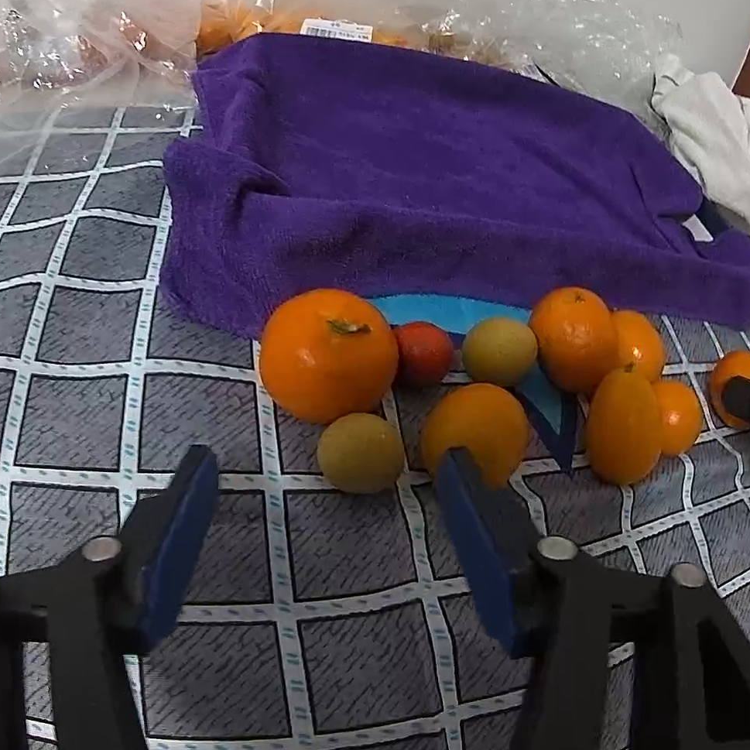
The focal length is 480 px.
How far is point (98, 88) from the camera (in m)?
0.239
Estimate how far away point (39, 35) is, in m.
0.224
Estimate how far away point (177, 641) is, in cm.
10.0
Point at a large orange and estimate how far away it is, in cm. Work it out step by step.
Pixel: (329, 347)
Opposite edges: (260, 374), (392, 335)
Apparent size = sqrt((392 - 260)^2 + (374 - 335)^2) = 138 px
Physical size ≈ 4.0 cm
Depth = focal length * physical size / apparent size = 480 * 4.0 / 138 = 13.9 cm
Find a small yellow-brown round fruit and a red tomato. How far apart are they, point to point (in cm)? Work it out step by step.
Small yellow-brown round fruit: pixel (359, 448), depth ≈ 12.6 cm
Red tomato: pixel (423, 344), depth ≈ 15.5 cm
Difference in the image plane ≈ 3.6 cm
Depth difference = 15.5 - 12.6 = 2.9 cm
Distance = sqrt(difference in the image plane^2 + depth difference^2) = sqrt(3.6^2 + 2.9^2) = 4.6 cm
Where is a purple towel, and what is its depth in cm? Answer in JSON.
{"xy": [351, 166], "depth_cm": 23.6}
